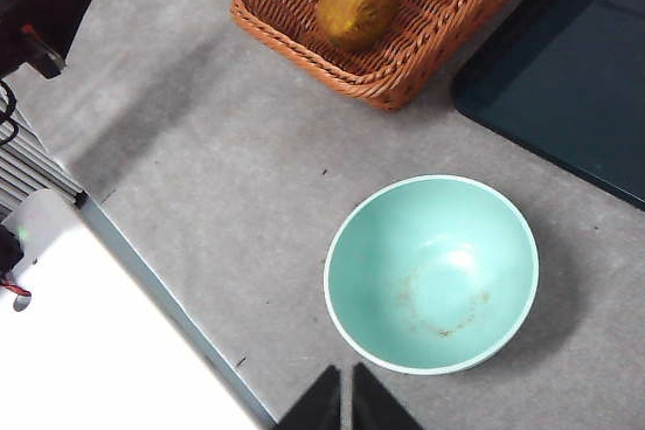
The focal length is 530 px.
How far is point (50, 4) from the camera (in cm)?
38.4
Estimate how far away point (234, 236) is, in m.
0.418
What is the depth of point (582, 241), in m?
0.328
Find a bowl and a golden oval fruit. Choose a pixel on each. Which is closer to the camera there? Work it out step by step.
Bowl: pixel (432, 276), depth ≈ 34.7 cm
Golden oval fruit: pixel (359, 8), depth ≈ 40.9 cm
Depths: 34.7 < 40.9
Closer: bowl
